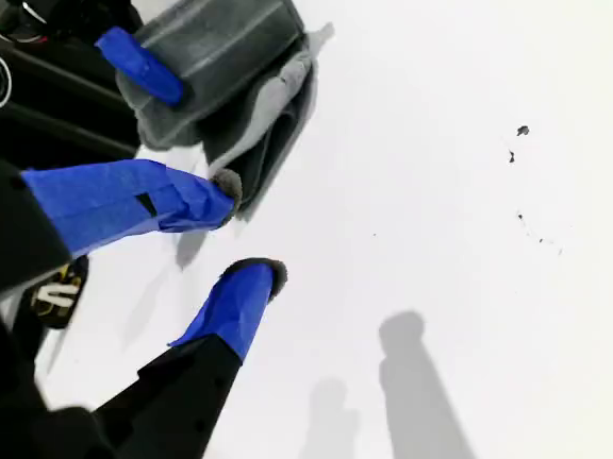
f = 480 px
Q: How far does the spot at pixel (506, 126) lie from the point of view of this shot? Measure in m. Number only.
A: 0.162
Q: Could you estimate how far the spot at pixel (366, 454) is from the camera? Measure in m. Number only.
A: 0.164
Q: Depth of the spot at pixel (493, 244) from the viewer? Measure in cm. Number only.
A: 15.1
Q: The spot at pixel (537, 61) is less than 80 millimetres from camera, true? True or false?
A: False
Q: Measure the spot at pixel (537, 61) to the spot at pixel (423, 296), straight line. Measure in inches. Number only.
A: 3.5
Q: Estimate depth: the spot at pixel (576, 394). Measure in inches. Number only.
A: 4.6
